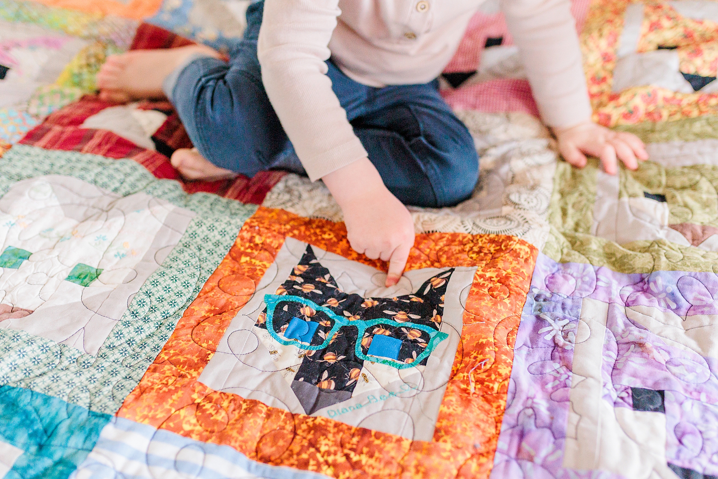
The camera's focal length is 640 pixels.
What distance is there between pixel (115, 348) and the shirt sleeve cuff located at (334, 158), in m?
Close to 0.281m.
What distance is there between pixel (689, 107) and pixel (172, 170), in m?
Close to 0.659m.
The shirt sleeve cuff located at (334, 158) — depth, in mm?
Somewhere near 668mm.
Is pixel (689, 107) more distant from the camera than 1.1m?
No
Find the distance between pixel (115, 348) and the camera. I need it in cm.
58.1cm.
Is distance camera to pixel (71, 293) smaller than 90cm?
Yes
